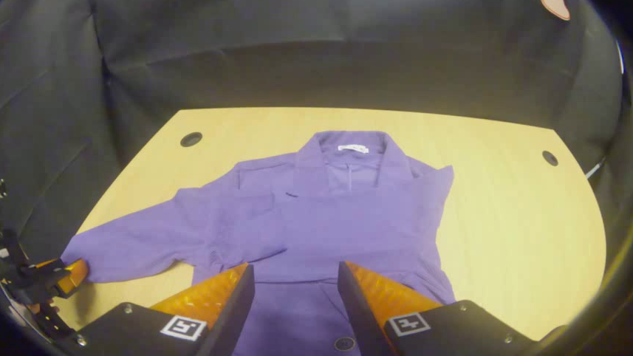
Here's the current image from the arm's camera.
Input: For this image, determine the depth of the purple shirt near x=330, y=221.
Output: around 31.1cm
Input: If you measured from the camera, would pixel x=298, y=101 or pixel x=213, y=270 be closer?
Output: pixel x=213, y=270
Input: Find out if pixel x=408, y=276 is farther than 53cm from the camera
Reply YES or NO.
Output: NO
